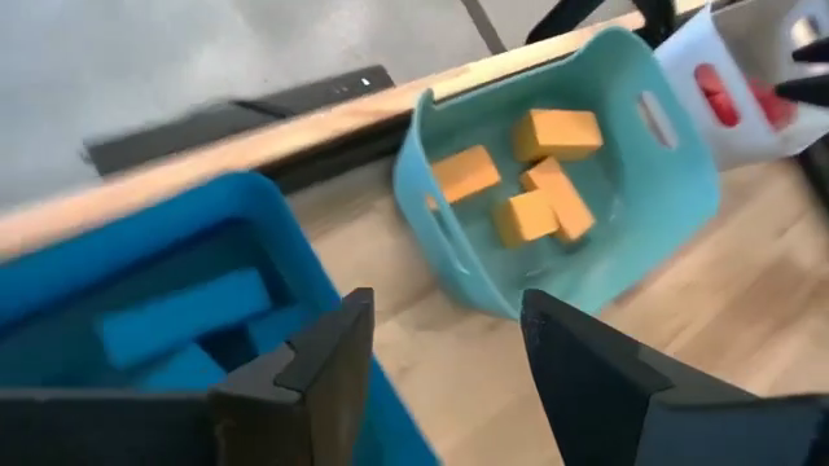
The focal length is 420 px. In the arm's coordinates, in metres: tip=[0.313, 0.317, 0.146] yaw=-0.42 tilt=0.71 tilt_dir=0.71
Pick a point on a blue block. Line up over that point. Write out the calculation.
Blue block: at (143, 330)
Going straight down, the gripper lands at: (347, 338)
Error right in the picture ~ -0.102 m
Error up in the picture ~ 0.001 m
Picture right, in the arm's axes = (cos(yaw), sin(yaw)) = (cos(-0.42), sin(-0.42)) = (0.913, -0.408)
Picture up, in the arm's axes = (-sin(yaw), cos(yaw)) = (0.408, 0.913)
Move = error right * picture right + error up * picture up = -0.102 * (0.913, -0.408) + 0.001 * (0.408, 0.913) = (-0.093, 0.043) m
Target = tip + move = (0.313, 0.317) + (-0.093, 0.043) = (0.220, 0.360) m
Distance to move = sqrt((-0.093)**2 + 0.043**2) = 0.102 m
Lined up already (within 0.02 m)? 0.102 >= 0.02, so no
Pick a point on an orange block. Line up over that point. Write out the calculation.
Orange block: at (525, 219)
Going straight down, the gripper lands at: (347, 338)
Error right in the picture ~ 0.109 m
Error up in the picture ~ 0.076 m
Picture right, in the arm's axes = (cos(yaw), sin(yaw)) = (cos(-0.42), sin(-0.42)) = (0.913, -0.408)
Picture up, in the arm's axes = (-sin(yaw), cos(yaw)) = (0.408, 0.913)
Move = error right * picture right + error up * picture up = 0.109 * (0.913, -0.408) + 0.076 * (0.408, 0.913) = (0.131, 0.025) m
Target = tip + move = (0.313, 0.317) + (0.131, 0.025) = (0.444, 0.342) m
Distance to move = sqrt(0.131**2 + 0.025**2) = 0.133 m
Lined up already (within 0.02 m)? 0.133 >= 0.02, so no
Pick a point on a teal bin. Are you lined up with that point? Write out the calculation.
Teal bin: at (645, 183)
Going straight down, the gripper lands at: (347, 338)
Error right in the picture ~ 0.220 m
Error up in the picture ~ 0.117 m
Picture right, in the arm's axes = (cos(yaw), sin(yaw)) = (cos(-0.42), sin(-0.42)) = (0.913, -0.408)
Picture up, in the arm's axes = (-sin(yaw), cos(yaw)) = (0.408, 0.913)
Move = error right * picture right + error up * picture up = 0.220 * (0.913, -0.408) + 0.117 * (0.408, 0.913) = (0.249, 0.017) m
Target = tip + move = (0.313, 0.317) + (0.249, 0.017) = (0.562, 0.334) m
Distance to move = sqrt(0.249**2 + 0.017**2) = 0.250 m
Lined up (within 0.02 m)? 0.250 >= 0.02, so no
